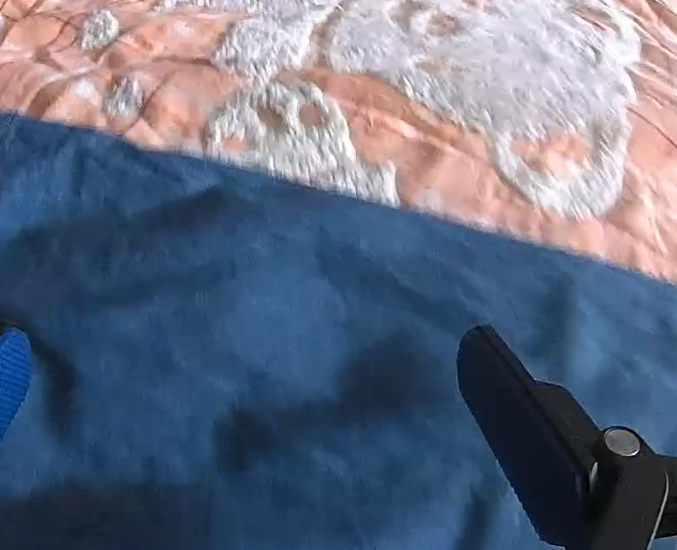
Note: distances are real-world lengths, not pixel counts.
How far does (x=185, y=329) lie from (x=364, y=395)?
0.197 ft

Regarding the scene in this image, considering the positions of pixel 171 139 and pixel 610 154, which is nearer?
pixel 171 139

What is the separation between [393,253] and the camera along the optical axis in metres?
0.187

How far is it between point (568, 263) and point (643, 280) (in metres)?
0.042

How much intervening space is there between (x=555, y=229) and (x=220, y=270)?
0.471 feet

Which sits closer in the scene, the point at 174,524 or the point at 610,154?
the point at 174,524

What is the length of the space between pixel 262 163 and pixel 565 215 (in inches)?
5.37

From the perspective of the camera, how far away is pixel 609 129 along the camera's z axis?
0.823 feet

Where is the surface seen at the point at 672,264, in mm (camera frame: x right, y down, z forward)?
(164, 3, 219)

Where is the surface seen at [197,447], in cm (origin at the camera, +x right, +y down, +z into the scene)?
(-4.0, 5.3, 14.9)

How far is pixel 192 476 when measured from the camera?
0.477ft

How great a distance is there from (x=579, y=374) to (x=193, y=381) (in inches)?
5.32

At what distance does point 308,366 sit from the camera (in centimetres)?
16.6

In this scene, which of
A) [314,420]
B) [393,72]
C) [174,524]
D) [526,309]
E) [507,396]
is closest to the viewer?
[507,396]

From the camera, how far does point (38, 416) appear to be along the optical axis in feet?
0.453

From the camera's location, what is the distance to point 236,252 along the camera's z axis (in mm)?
171

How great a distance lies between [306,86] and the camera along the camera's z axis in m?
0.225

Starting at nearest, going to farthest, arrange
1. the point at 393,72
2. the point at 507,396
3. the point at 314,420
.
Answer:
the point at 507,396
the point at 314,420
the point at 393,72

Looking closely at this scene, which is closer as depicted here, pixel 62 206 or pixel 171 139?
pixel 62 206

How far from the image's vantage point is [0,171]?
163 millimetres

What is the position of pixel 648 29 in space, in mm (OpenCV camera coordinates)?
(255, -174, 329)

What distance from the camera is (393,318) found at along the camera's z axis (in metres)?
0.178

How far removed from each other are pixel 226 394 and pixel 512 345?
99mm
